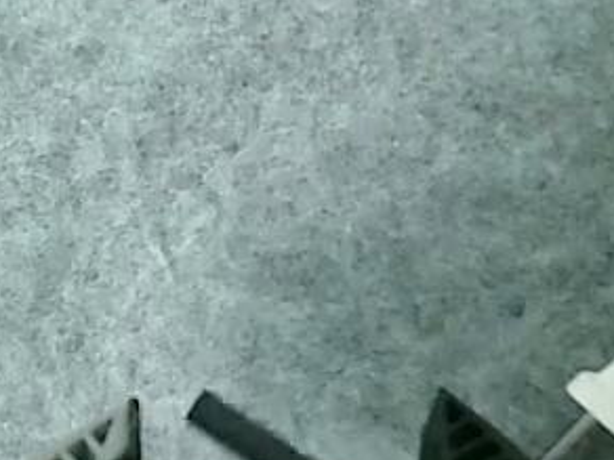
Question: Camera-to-spot at pixel (x=560, y=173) range?
Answer: 14.5 cm

Question: I'm wondering how far the spot at pixel (x=560, y=173) is from the spot at pixel (x=144, y=24).
Answer: 7.3 cm

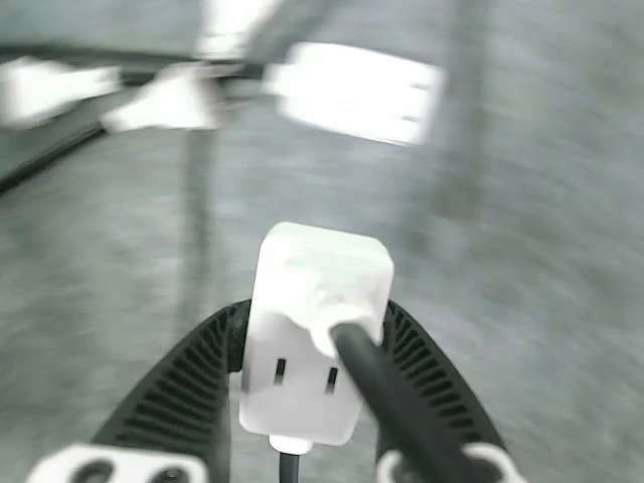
Question: Camera-to-socket at (x=319, y=264) range?
Answer: 10.3 cm

Question: I'm wondering how far the spot at pixel (x=408, y=227) is from the socket at (x=319, y=264).
Answer: 10.4 cm

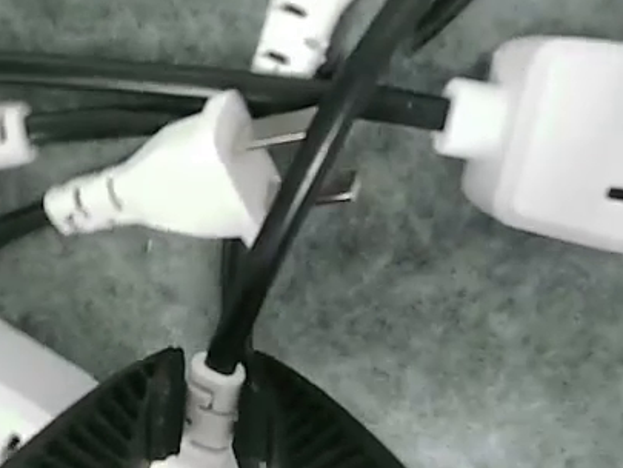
Question: Camera-to-spot at pixel (x=611, y=299) range?
Answer: 13.3 cm

Question: I'm wondering how far the spot at pixel (x=220, y=339) is from the spot at pixel (x=248, y=185).
Answer: 2.6 cm

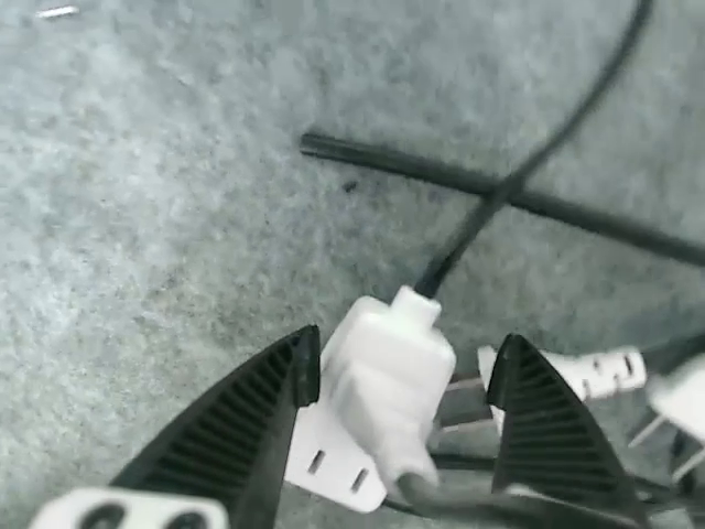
Question: Camera-to-slotted outlet socket at (x=329, y=468) range?
Answer: 13.4 cm

Question: I'm wondering how far the spot at pixel (x=533, y=207) is from the spot at pixel (x=421, y=356).
Answer: 4.8 cm

